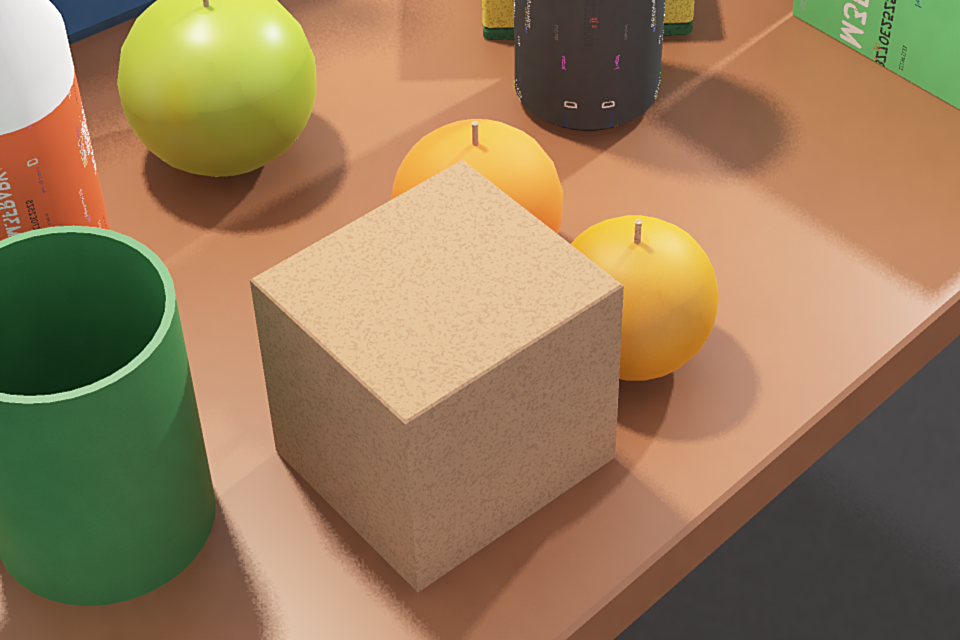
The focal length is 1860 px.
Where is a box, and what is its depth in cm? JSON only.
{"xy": [441, 369], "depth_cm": 58.9}
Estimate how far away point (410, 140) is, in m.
0.803
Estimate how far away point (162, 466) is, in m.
0.608
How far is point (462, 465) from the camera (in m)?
0.610
